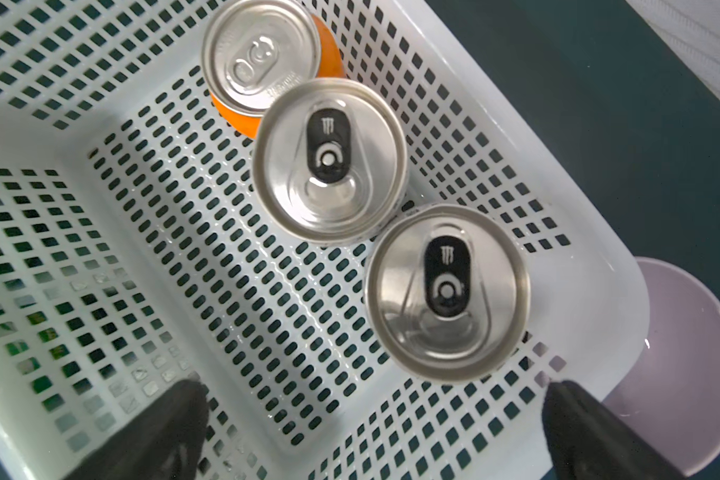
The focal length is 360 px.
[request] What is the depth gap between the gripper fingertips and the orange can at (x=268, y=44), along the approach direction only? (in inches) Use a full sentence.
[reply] The remaining forward travel before the fingers are even with the orange can at (x=268, y=44) is 4 inches.
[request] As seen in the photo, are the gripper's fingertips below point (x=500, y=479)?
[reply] No.
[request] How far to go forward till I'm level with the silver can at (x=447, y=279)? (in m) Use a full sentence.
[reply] For the fingertips to be even with the silver can at (x=447, y=279), the arm must advance 0.03 meters.
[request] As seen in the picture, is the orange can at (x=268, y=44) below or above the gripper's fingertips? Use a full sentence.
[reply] The orange can at (x=268, y=44) appears above the gripper's fingertips in the picture.
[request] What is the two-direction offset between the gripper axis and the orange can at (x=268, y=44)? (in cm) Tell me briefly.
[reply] It's 5 centimeters left and 8 centimeters up.
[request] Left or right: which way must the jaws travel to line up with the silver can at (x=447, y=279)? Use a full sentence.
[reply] Relative to the gripper, the silver can at (x=447, y=279) is on the right.
